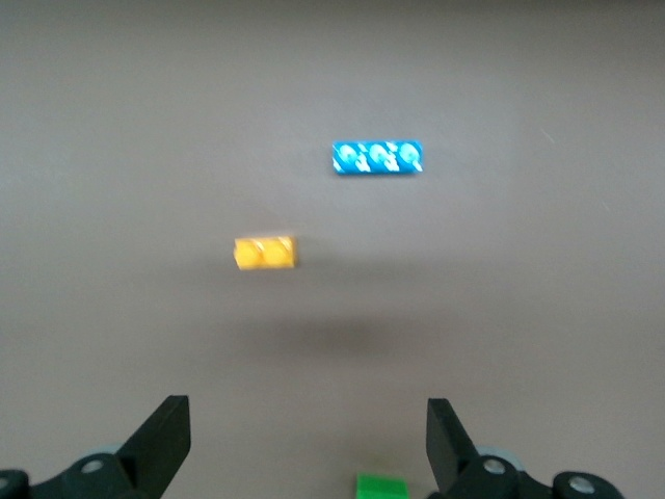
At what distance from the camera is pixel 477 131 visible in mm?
462

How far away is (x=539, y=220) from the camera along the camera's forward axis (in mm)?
472

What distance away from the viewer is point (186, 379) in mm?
510

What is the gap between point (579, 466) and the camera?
0.508 meters

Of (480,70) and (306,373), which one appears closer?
(480,70)

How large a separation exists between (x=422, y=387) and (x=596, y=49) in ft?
1.442

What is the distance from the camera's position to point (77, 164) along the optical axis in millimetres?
479

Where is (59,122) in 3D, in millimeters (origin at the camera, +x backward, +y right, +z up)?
(-474, -328, 157)

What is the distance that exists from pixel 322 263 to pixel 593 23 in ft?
1.331

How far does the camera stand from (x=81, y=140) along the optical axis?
18.73 inches

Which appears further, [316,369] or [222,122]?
[316,369]

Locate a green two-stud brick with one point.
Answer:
(381, 488)

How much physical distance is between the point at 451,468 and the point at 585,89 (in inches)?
19.15

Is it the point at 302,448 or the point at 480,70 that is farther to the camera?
the point at 302,448

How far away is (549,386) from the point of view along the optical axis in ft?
1.629

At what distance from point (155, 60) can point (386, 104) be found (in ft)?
0.891

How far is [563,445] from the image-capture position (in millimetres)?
505

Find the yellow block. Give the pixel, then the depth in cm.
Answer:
(265, 253), 44.0 cm

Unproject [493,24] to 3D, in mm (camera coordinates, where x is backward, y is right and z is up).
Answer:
(-447, 176, 257)

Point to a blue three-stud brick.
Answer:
(377, 159)
